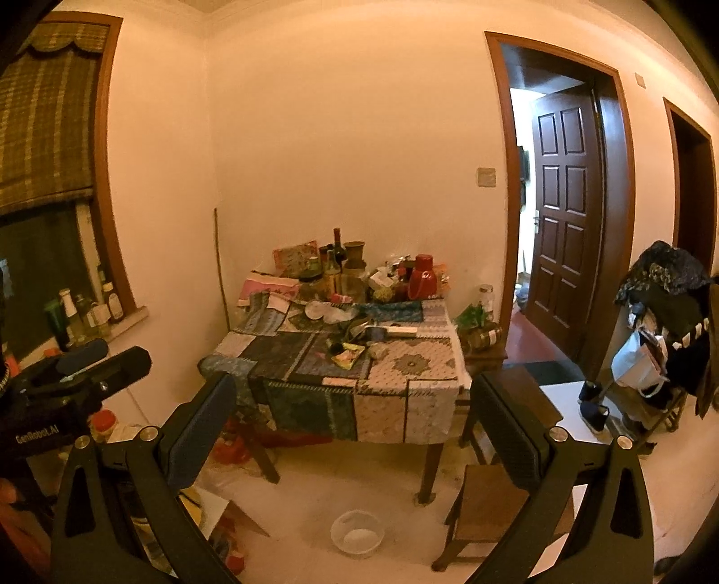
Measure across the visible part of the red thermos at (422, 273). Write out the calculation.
Actual span ~ 15.3 cm
Endpoints: (422, 254), (422, 299)
Span in the image = 299 - 254 = 45 px
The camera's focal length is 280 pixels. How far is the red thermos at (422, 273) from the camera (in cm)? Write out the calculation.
Distance from the camera = focal length * actual span / span in the image = 280 * 15.3 / 45 = 95.2 cm
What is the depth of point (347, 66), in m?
0.919
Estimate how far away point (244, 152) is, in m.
1.163
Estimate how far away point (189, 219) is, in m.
1.162
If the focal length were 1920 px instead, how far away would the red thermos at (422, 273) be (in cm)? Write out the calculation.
Distance from the camera = focal length * actual span / span in the image = 1920 * 15.3 / 45 = 652.8 cm
